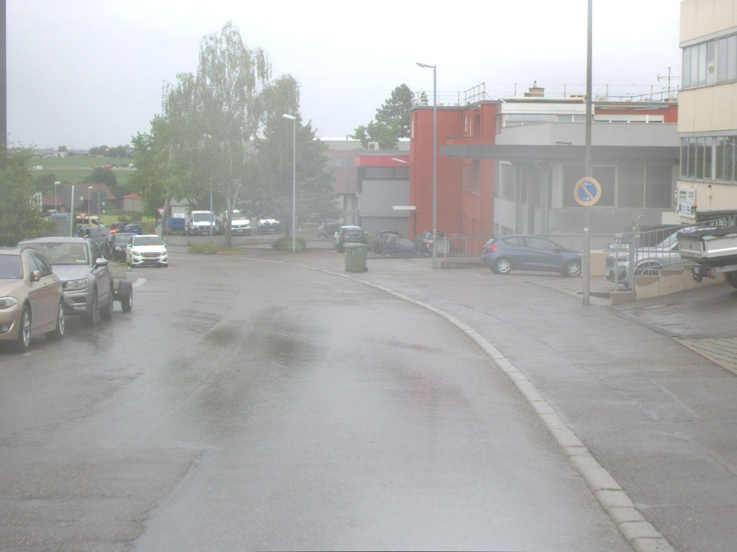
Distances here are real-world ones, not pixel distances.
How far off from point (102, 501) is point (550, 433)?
14.7 feet

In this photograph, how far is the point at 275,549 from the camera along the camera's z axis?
25.3 ft

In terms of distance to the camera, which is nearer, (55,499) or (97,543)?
(97,543)

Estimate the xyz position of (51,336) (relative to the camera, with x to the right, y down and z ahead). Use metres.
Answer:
(-4.92, 0.94, 24.56)

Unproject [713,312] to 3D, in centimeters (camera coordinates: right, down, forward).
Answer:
(610, 64, 2789)

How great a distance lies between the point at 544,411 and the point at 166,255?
62.8m

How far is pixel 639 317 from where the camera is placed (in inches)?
1132

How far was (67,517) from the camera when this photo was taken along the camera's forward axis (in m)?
8.65

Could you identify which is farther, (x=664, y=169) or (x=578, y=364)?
(x=664, y=169)

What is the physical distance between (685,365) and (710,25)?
3945 cm

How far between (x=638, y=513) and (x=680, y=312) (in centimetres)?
2048

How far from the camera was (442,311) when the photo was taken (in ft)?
102

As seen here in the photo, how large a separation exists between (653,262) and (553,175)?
117 feet

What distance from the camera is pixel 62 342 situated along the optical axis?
76.7 feet

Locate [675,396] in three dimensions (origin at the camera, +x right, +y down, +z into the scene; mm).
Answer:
(2808, 1100, 14439)

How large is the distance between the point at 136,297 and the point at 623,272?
12534 millimetres

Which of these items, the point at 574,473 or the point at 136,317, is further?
the point at 136,317

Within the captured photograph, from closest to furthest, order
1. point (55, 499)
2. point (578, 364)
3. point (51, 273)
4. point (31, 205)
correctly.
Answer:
point (55, 499) → point (578, 364) → point (51, 273) → point (31, 205)

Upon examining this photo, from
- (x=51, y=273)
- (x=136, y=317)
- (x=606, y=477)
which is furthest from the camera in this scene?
(x=136, y=317)

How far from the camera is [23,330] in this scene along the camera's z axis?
21.4 metres

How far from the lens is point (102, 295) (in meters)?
28.0

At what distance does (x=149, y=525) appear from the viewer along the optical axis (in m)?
8.57

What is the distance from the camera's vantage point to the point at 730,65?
5280 centimetres
